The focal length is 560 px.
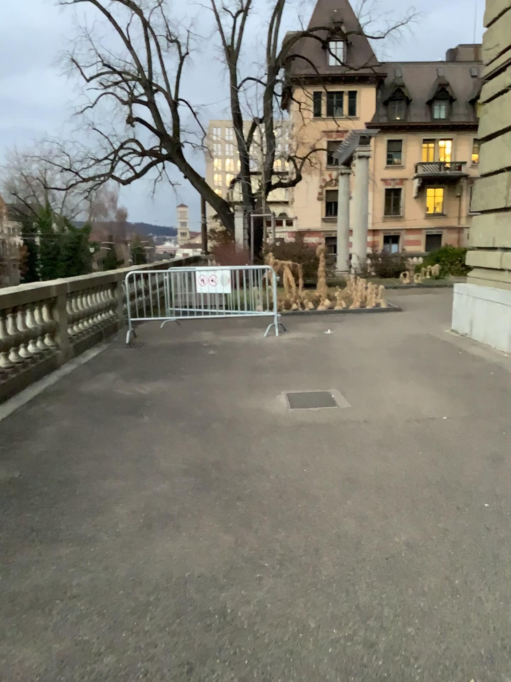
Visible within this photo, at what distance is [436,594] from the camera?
2.35 m

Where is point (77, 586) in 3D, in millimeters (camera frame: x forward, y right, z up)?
(2529, -793, -1129)

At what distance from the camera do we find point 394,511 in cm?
308

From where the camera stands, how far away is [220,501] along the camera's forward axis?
10.9 feet

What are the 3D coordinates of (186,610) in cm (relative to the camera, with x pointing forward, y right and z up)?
(233, -28, -114)

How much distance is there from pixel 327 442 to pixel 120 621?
2.27m

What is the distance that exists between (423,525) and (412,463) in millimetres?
844

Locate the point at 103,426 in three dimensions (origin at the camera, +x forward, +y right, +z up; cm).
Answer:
(484, -129, -79)

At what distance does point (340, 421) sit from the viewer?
15.5 ft

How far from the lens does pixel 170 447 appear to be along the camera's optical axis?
14.0 feet

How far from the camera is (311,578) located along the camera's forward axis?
2500 millimetres

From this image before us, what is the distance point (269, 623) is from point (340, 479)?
143cm

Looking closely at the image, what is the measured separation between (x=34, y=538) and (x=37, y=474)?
94cm

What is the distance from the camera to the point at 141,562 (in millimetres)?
2697

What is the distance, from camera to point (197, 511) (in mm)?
3201

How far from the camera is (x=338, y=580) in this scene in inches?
97.4
